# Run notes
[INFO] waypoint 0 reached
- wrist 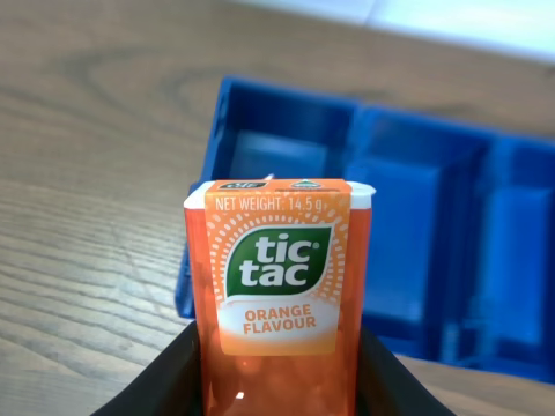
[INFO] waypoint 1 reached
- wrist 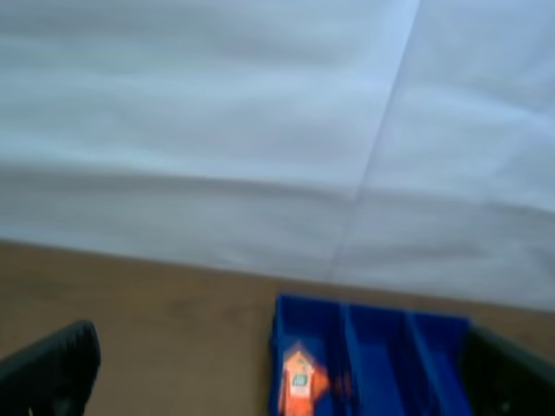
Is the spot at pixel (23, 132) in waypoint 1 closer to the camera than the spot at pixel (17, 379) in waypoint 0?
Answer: no
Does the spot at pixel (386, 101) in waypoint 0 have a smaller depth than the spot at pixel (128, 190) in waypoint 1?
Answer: yes
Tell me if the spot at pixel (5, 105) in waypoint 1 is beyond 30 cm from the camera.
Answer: yes
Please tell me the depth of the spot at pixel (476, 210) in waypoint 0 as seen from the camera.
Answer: 27.2 cm
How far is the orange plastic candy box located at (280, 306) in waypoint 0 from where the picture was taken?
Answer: 7.5 cm
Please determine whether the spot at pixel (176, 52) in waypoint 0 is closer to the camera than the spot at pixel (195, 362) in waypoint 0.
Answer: no
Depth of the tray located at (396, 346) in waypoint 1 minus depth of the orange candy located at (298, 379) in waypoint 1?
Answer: 8.9 cm
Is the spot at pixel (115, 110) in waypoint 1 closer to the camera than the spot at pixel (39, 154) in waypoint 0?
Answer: no
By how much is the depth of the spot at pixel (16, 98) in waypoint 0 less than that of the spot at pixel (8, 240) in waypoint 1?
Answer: 29.3 cm
